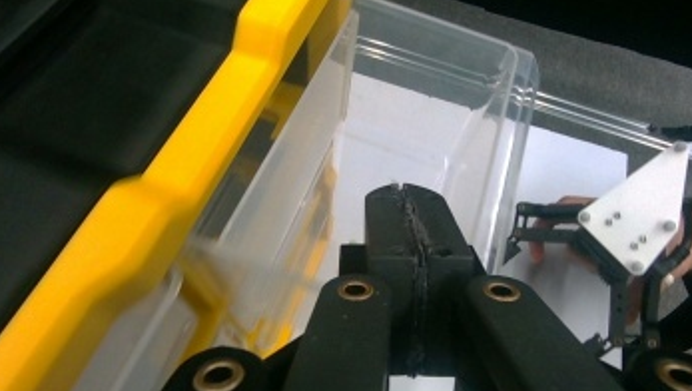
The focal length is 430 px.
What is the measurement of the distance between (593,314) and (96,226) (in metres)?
0.46

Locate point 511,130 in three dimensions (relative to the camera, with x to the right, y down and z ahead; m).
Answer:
(0.061, -0.024, 0.156)

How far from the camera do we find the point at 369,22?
181 mm

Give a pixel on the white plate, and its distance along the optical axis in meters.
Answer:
[637,218], 0.281 meters

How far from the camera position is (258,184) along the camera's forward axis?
0.14 m

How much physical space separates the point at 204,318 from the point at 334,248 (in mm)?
256

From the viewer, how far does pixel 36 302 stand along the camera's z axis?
9.0 centimetres

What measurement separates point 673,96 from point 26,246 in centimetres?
170.9

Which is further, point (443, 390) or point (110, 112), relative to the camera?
point (443, 390)

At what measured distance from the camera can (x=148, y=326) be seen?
0.12m

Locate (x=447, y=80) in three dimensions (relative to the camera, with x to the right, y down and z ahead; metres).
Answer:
(0.045, -0.051, 0.191)

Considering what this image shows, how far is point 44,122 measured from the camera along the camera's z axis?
0.389 ft

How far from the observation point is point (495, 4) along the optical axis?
128.4cm

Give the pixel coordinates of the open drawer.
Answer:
(439, 104)

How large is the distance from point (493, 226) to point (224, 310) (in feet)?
0.39

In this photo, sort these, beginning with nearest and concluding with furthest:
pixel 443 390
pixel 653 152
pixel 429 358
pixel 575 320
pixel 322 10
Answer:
pixel 429 358 < pixel 322 10 < pixel 443 390 < pixel 575 320 < pixel 653 152

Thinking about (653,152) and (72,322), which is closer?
(72,322)

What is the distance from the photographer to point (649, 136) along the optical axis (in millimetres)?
1257

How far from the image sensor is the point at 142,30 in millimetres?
137
